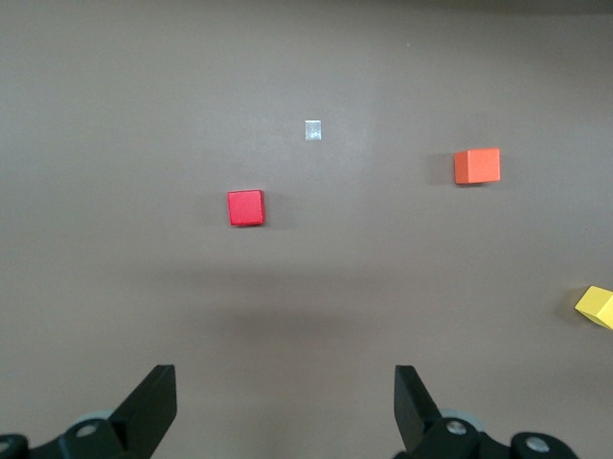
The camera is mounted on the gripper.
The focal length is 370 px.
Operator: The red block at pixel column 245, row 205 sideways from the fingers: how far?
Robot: Left 8.3 cm.
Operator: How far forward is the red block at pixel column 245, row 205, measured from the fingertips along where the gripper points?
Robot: 38.0 cm.
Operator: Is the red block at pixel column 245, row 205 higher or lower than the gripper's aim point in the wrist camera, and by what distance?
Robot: Up 7.1 cm.
